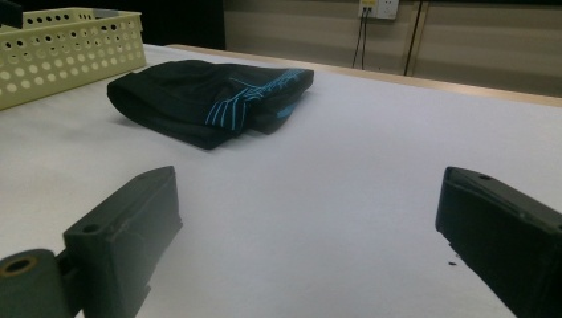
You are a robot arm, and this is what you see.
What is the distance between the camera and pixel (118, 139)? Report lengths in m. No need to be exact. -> Depth: 0.28 metres.
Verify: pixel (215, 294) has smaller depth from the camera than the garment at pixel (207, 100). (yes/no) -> Yes
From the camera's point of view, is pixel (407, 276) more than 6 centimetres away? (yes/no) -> Yes
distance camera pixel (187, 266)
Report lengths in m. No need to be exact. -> It's about 0.16 metres away.
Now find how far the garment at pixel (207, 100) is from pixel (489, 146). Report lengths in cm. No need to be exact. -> roughly 27 centimetres
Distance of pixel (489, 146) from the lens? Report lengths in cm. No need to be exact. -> Roughly 26 centimetres.
